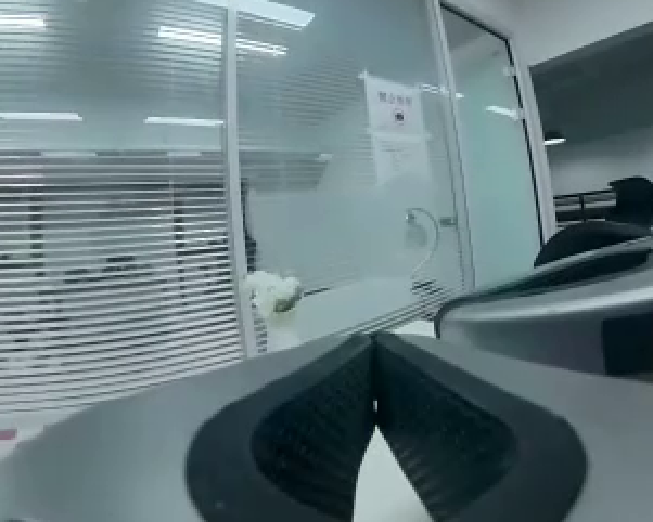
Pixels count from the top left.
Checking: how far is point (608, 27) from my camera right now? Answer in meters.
Roughly 1.296 m from the viewpoint.
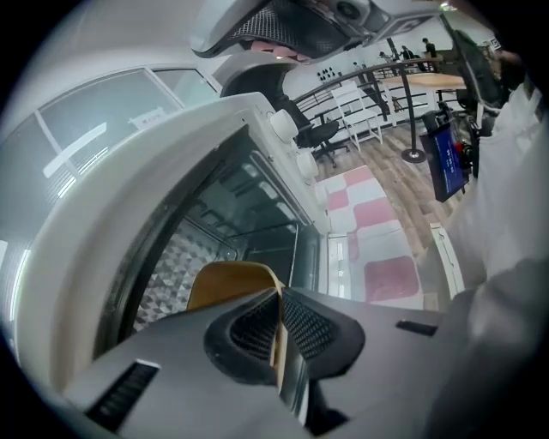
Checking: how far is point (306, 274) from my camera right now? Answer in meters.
Roughly 0.224 m from the viewpoint.
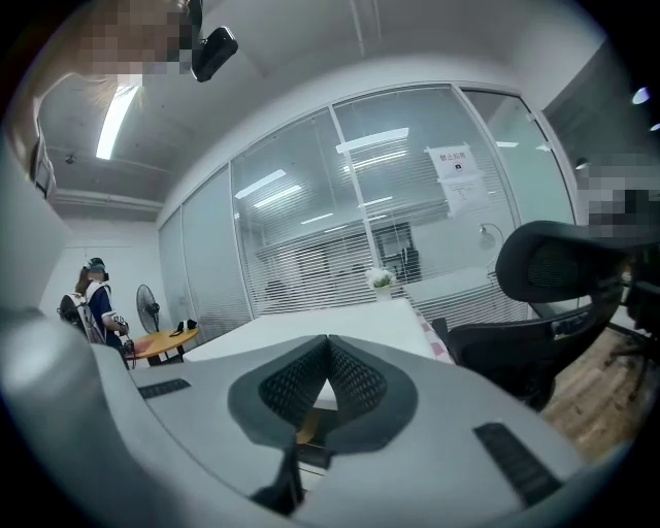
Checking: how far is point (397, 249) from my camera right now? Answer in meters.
Roughly 0.901 m from the viewpoint.
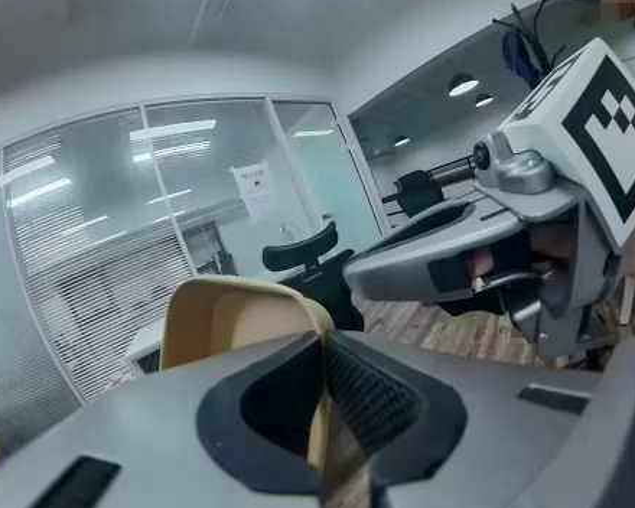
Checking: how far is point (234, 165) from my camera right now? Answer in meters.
Roughly 1.544 m from the viewpoint.
